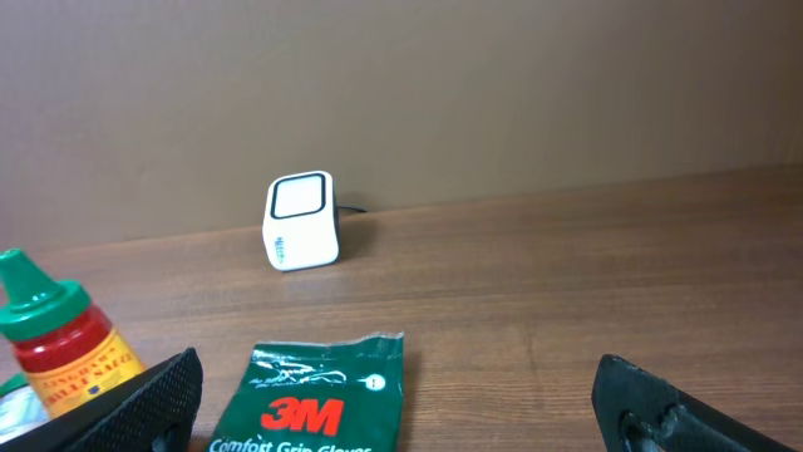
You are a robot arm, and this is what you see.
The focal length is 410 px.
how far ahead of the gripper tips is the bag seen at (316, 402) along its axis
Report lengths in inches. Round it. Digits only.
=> 6
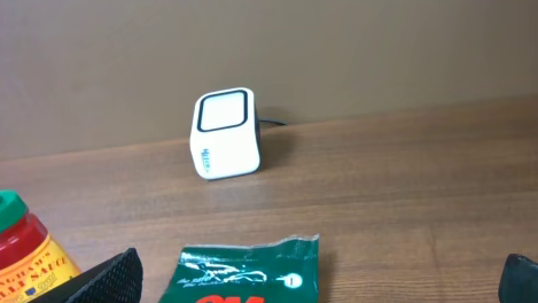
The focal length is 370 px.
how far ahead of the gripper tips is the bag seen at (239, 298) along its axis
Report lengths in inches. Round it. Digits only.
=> 6
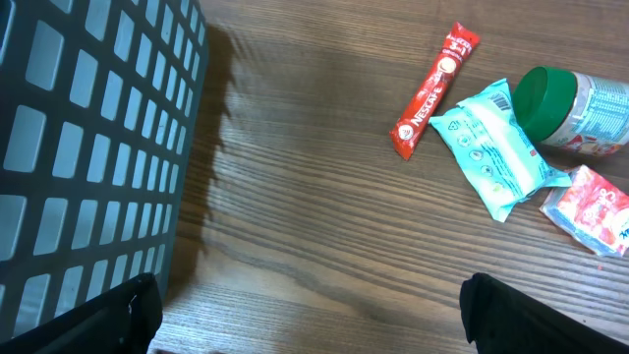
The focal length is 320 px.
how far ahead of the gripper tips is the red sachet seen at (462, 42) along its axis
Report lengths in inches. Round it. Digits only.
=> 11
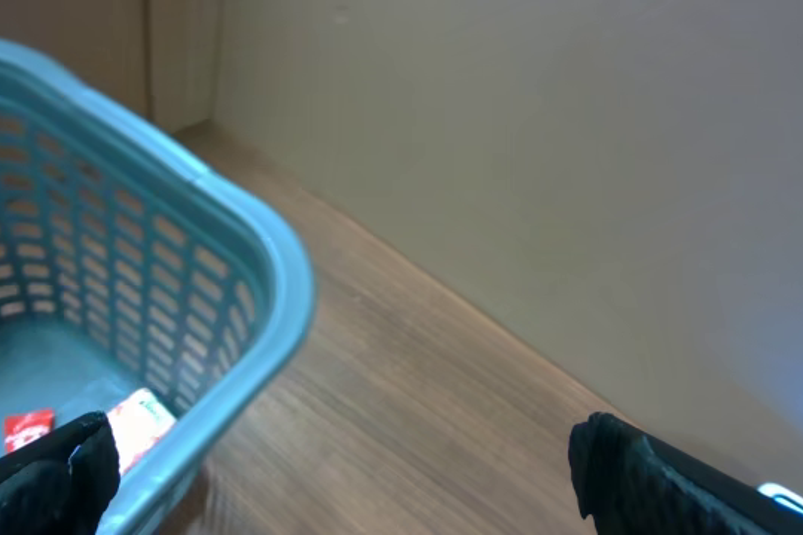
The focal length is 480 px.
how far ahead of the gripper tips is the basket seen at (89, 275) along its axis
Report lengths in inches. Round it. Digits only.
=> 11
